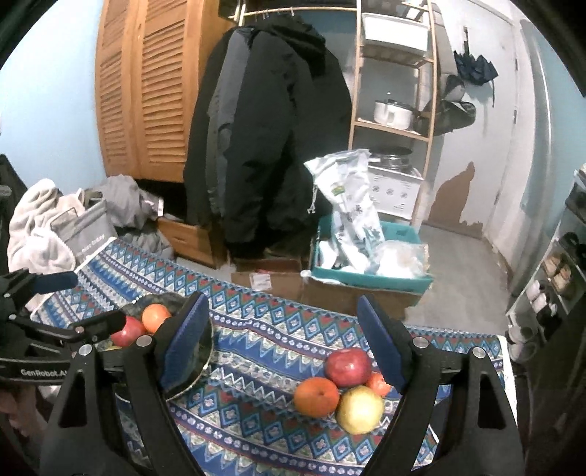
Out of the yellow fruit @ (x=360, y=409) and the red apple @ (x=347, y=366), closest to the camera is the yellow fruit.
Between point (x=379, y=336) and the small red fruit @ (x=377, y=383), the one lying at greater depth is the small red fruit @ (x=377, y=383).
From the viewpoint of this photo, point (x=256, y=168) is 59 centimetres away.
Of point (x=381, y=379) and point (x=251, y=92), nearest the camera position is point (x=381, y=379).
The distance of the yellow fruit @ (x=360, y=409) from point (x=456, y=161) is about 165 centimetres.
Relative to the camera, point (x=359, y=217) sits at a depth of 65 centimetres.
